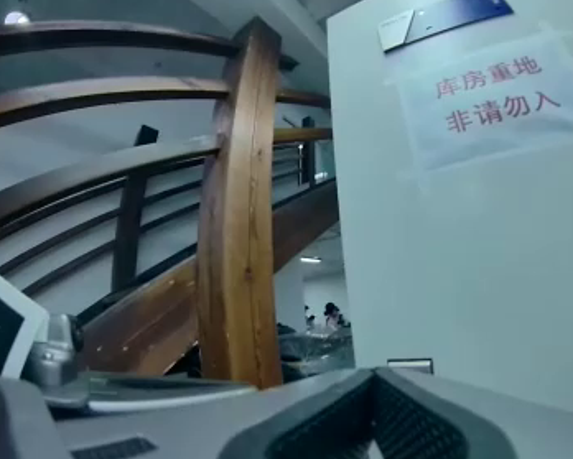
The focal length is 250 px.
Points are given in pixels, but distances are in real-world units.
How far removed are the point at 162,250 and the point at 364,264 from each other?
1.843 metres

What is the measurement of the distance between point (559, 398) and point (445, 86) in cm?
50.8

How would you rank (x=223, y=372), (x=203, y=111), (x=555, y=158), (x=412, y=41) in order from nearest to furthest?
(x=555, y=158) → (x=412, y=41) → (x=223, y=372) → (x=203, y=111)

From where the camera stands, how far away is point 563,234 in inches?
7.05

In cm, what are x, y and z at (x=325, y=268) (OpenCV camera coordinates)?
(57.2, 60.7, 378.2)

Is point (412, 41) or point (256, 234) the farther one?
point (256, 234)

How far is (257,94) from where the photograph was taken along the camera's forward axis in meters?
0.792

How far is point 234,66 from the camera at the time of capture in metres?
0.821

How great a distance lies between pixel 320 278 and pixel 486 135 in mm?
3650

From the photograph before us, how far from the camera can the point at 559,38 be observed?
0.625 feet

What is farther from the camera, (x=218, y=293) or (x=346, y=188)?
(x=218, y=293)

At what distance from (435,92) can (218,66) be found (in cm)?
202.8

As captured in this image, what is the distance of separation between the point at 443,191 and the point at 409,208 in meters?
0.058

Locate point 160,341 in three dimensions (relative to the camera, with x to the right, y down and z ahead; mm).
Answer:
(-310, 252, 572)

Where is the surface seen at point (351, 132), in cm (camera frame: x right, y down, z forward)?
(11.4, -18.7, 44.8)

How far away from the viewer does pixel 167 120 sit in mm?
2057

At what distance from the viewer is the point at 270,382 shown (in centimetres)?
57.0

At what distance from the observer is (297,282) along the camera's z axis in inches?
128.87

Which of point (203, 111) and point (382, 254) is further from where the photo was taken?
point (203, 111)

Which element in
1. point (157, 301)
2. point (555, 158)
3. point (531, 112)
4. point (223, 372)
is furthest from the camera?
point (157, 301)

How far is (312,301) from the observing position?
381.7cm

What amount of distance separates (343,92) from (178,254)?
1735 mm

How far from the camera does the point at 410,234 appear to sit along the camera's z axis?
33.2 centimetres
